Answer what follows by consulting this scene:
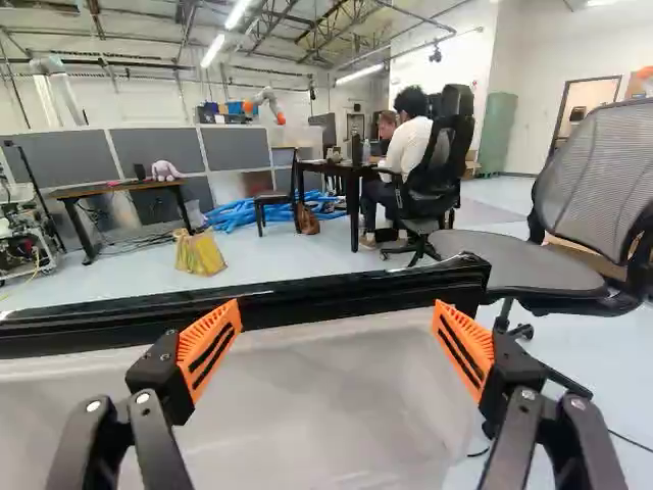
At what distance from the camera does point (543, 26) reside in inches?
193.08

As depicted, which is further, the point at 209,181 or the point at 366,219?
the point at 209,181

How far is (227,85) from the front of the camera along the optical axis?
6525 mm

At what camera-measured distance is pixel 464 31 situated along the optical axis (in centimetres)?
508.4

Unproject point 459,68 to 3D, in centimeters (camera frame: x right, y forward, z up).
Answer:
(278.5, 544.9, 423.5)

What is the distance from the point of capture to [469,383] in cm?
13.2

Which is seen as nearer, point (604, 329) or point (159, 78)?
point (604, 329)

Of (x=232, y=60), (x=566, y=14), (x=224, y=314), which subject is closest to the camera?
(x=224, y=314)

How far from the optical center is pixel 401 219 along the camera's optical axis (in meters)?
1.92

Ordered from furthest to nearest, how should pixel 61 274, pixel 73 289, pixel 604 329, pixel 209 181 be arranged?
pixel 209 181
pixel 61 274
pixel 73 289
pixel 604 329

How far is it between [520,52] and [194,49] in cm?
783.5

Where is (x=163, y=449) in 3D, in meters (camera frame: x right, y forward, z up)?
(-0.061, 0.085, -0.069)

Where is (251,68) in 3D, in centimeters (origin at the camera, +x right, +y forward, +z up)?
(-233.3, 657.4, 509.3)

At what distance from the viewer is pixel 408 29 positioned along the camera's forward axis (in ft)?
18.03

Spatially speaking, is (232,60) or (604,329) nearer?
(604,329)

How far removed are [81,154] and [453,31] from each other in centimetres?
639.2

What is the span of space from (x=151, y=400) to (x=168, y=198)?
3312 mm

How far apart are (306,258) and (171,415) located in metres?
2.15

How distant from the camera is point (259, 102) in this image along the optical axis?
136.87 inches

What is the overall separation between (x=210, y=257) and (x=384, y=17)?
697.9 centimetres

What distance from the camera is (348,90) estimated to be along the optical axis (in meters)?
7.33

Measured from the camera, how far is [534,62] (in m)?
5.25

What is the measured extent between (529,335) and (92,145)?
3906mm
